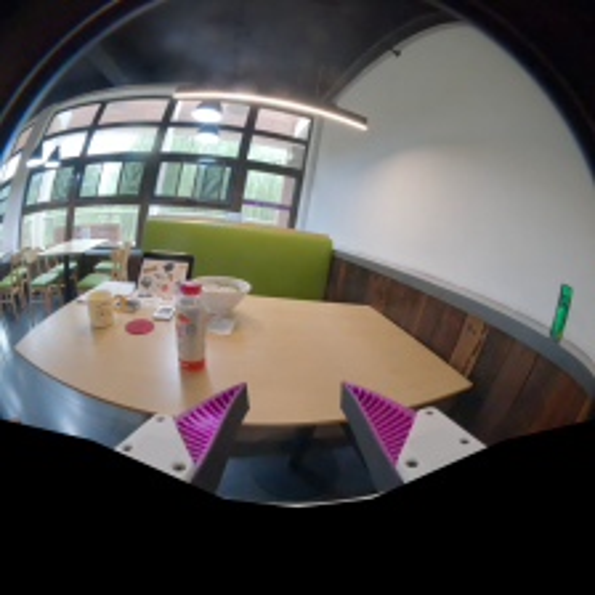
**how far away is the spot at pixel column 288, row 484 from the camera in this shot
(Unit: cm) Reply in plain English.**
From the viewpoint of this photo, the spot at pixel column 288, row 484 is 85.6 cm away.

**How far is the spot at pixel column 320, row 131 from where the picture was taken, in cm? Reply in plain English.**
From where the picture was taken, the spot at pixel column 320, row 131 is about 274.9 cm away.

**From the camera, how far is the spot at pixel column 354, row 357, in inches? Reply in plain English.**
The spot at pixel column 354, row 357 lies at roughly 24.1 in from the camera.

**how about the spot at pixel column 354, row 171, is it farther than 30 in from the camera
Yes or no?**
yes

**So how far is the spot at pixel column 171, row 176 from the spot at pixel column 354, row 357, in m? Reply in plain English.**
The direct distance between the spot at pixel column 171, row 176 and the spot at pixel column 354, row 357 works out to 3.275 m.

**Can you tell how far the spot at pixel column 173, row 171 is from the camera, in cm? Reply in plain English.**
The distance from the camera to the spot at pixel column 173, row 171 is 251.9 cm.

